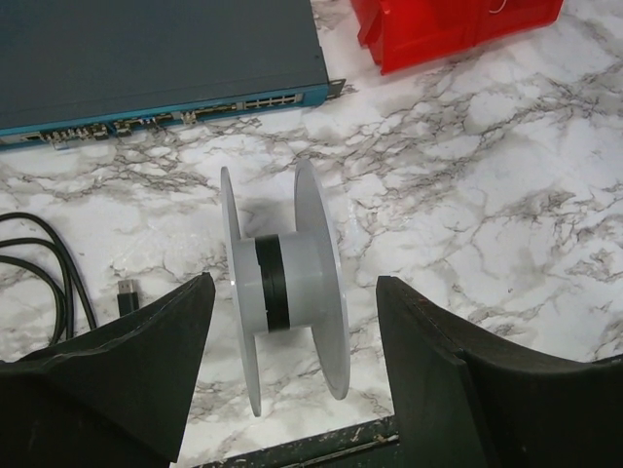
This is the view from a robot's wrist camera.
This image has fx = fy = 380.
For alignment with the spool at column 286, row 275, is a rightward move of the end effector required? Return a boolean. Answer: False
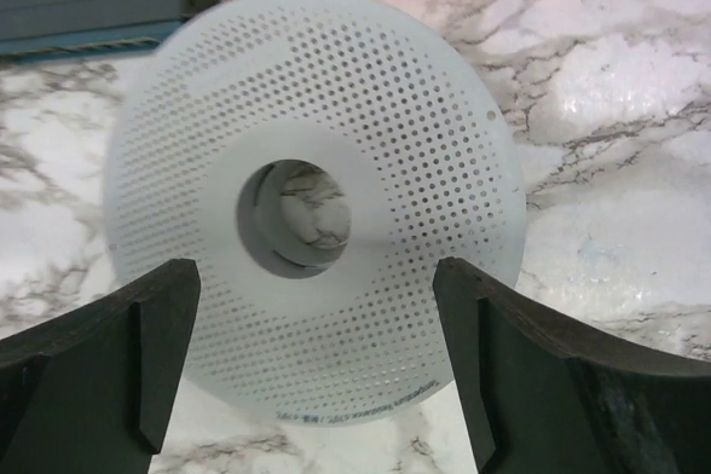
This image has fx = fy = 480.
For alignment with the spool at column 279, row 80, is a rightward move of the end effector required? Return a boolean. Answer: False
